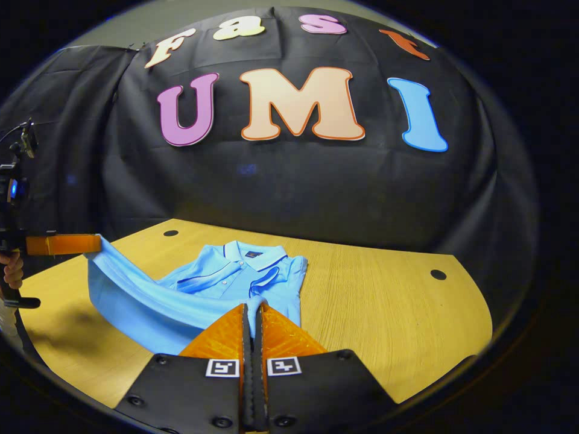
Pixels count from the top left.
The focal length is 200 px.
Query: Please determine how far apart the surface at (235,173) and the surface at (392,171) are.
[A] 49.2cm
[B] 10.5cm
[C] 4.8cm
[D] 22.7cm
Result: A
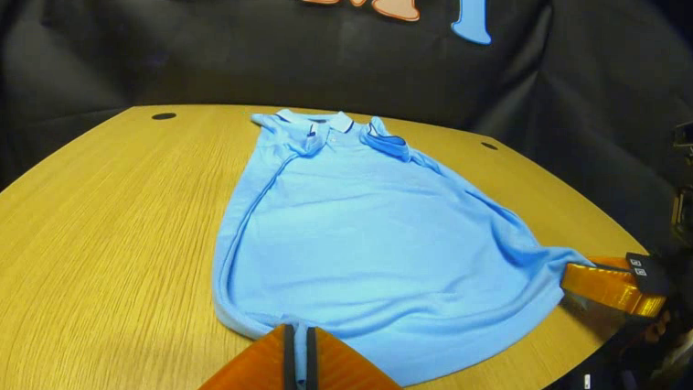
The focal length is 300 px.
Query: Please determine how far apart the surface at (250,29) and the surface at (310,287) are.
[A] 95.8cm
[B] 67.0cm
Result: B
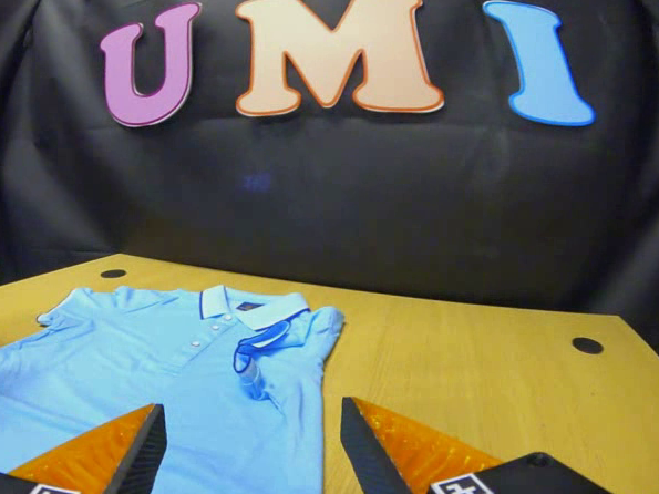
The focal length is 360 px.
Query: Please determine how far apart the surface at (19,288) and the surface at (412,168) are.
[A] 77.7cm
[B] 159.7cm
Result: A
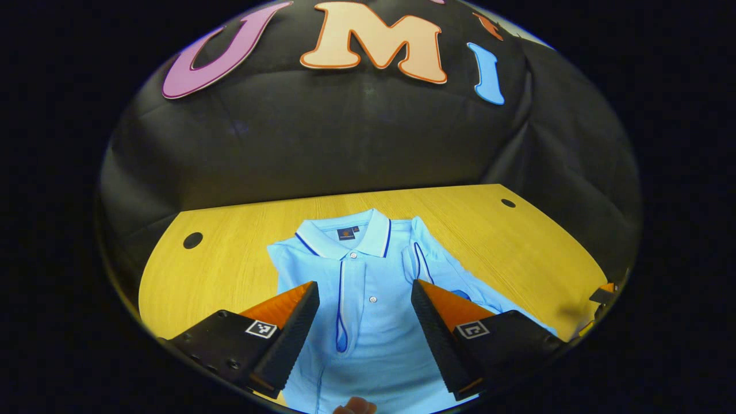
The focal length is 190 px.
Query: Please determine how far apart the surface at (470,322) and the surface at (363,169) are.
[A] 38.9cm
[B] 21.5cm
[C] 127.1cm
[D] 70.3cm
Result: A
